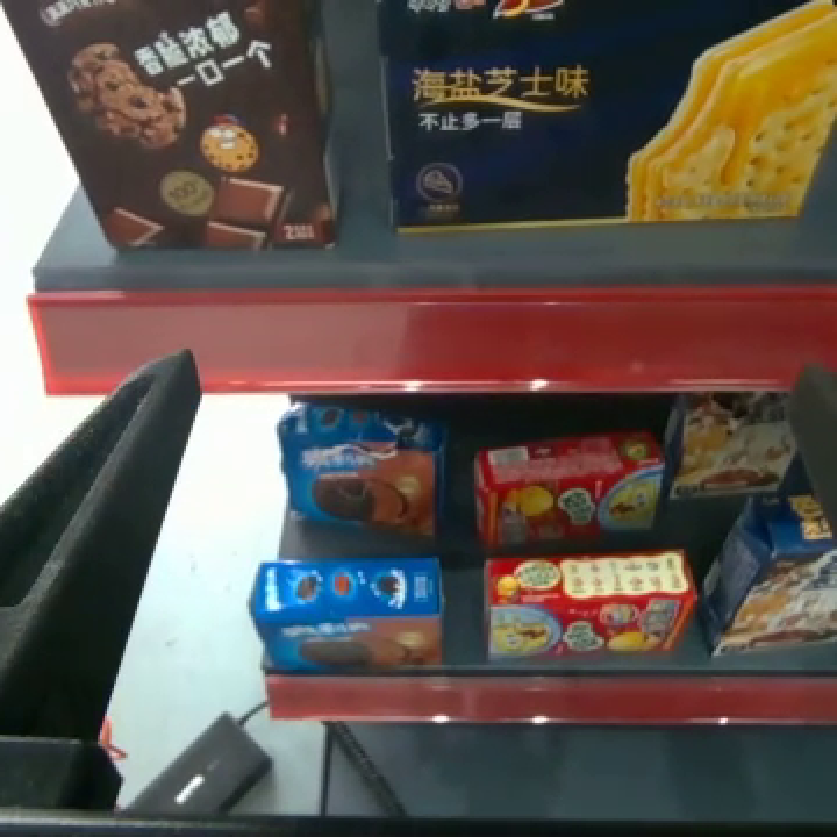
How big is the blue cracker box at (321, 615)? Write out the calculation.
Actual size ≈ 13.1 cm
Opposite edges: (252, 617), (440, 613)
Size in the image = sqrt((440 - 252)^2 + (617 - 613)^2) = 188 px
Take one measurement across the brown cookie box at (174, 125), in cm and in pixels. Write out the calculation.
Actual size ≈ 8.6 cm
Opposite edges: (59, 125), (326, 125)
Size in the image = 326 - 59 = 267 px
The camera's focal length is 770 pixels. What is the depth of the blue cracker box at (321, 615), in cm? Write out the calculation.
Depth = focal length * actual size / size in the image = 770 * 13.1 / 188 = 53.7 cm
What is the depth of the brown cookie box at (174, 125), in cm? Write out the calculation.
Depth = focal length * actual size / size in the image = 770 * 8.6 / 267 = 24.8 cm
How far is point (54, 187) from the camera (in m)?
1.858
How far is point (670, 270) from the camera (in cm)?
27.7
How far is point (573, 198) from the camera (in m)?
0.279
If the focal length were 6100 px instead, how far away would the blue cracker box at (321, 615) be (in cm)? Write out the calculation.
Depth = focal length * actual size / size in the image = 6100 * 13.1 / 188 = 425.1 cm
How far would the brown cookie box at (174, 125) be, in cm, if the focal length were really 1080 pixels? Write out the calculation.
Depth = focal length * actual size / size in the image = 1080 * 8.6 / 267 = 34.8 cm
